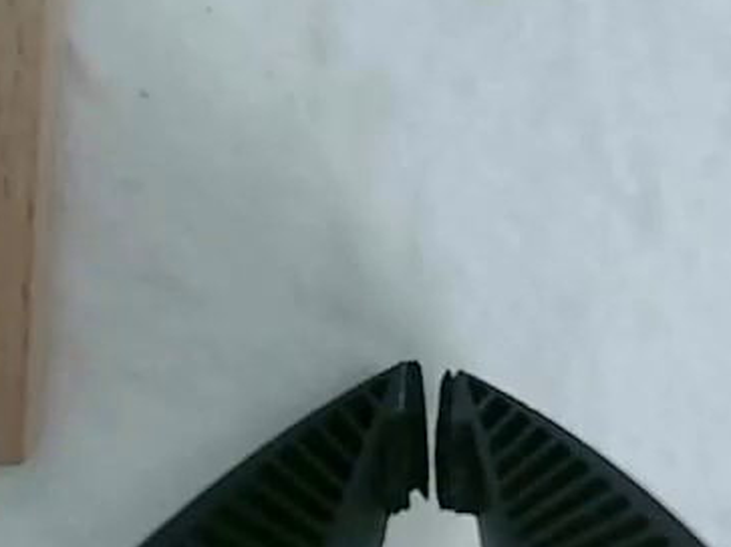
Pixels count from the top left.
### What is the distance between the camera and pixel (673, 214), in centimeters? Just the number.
12.5

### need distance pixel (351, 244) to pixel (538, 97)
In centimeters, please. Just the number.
3.3

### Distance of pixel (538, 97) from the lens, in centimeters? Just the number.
12.3

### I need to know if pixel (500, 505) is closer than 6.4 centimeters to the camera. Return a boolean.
false

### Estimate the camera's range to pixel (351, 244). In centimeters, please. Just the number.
12.7

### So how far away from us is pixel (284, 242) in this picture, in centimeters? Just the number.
12.7

